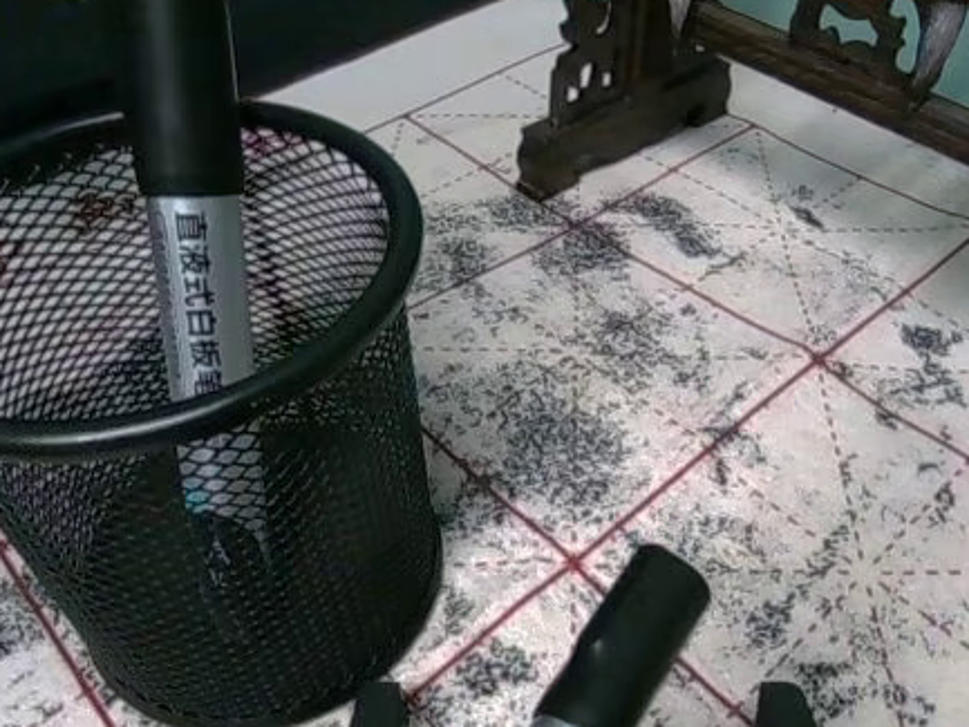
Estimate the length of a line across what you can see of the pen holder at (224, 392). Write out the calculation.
True size: about 12.6 cm
Edge pixels: (8, 143), (421, 619)
Apparent size = sqrt((421 - 8)^2 + (619 - 143)^2) = 630 px
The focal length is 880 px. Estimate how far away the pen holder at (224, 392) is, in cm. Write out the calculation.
Depth = focal length * true size / apparent size = 880 * 12.6 / 630 = 17.6 cm
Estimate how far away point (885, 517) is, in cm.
22.4
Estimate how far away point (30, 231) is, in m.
0.17
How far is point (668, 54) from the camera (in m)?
0.32
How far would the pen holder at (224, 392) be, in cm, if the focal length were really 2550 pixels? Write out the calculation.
Depth = focal length * true size / apparent size = 2550 * 12.6 / 630 = 51.0 cm
